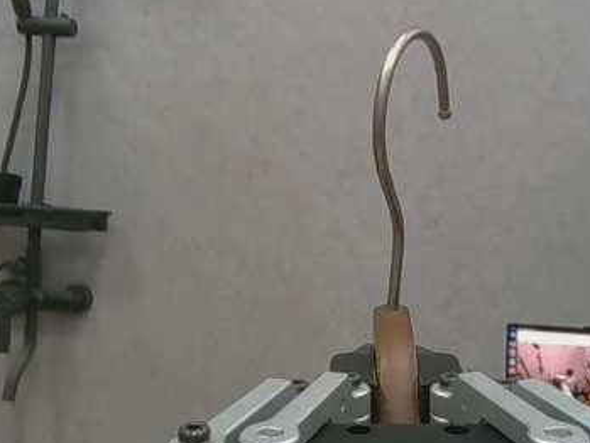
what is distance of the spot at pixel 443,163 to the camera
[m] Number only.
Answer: 1.26
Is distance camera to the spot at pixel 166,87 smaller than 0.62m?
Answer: no
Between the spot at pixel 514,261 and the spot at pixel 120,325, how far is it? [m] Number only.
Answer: 0.79
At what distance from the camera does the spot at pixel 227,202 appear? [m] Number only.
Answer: 1.33
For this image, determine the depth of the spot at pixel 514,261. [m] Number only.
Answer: 1.24
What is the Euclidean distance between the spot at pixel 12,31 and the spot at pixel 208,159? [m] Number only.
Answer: 0.49
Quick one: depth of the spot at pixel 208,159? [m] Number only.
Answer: 1.34
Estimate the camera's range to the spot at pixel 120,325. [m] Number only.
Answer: 1.38
